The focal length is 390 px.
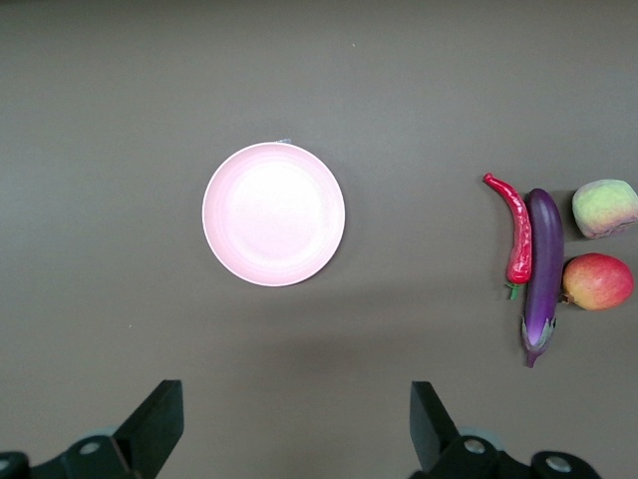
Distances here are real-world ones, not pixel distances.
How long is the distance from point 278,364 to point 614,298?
460mm

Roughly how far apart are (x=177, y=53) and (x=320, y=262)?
0.36 metres

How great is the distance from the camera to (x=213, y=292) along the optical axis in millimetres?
568

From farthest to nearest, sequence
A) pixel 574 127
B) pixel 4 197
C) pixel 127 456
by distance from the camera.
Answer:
1. pixel 4 197
2. pixel 574 127
3. pixel 127 456

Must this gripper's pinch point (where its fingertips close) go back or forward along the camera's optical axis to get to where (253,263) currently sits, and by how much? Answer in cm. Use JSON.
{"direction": "forward", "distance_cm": 38.3}

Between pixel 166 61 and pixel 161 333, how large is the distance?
395 mm

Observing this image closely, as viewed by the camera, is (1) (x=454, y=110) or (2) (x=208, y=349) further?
(2) (x=208, y=349)

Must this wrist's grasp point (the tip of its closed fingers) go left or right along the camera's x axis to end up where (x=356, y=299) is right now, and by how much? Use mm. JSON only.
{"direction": "right", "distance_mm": 60}

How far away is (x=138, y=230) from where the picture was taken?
0.56m

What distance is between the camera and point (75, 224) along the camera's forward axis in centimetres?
56.9

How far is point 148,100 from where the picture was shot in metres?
0.55

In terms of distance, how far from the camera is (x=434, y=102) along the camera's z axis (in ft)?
1.75

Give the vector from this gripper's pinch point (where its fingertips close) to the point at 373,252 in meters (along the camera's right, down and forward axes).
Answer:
(0.084, -0.049, 0.390)

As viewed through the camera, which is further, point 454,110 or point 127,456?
point 454,110

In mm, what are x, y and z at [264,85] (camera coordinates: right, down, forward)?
(-81, -223, 542)

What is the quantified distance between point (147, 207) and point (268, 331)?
25.5cm

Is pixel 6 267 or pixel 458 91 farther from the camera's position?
pixel 6 267

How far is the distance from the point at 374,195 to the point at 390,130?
93 mm

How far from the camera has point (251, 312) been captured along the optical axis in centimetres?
56.8

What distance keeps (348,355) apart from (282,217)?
8.80 inches

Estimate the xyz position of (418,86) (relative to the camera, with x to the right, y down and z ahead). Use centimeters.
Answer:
(13.3, -21.8, 53.4)

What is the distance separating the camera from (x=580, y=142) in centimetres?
53.2

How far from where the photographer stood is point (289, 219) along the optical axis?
546mm

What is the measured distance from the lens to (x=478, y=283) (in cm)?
55.3

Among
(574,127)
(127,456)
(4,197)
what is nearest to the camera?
(127,456)

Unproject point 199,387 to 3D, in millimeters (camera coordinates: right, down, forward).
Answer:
(-184, 217, 580)

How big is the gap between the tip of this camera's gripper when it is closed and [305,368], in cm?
42.5
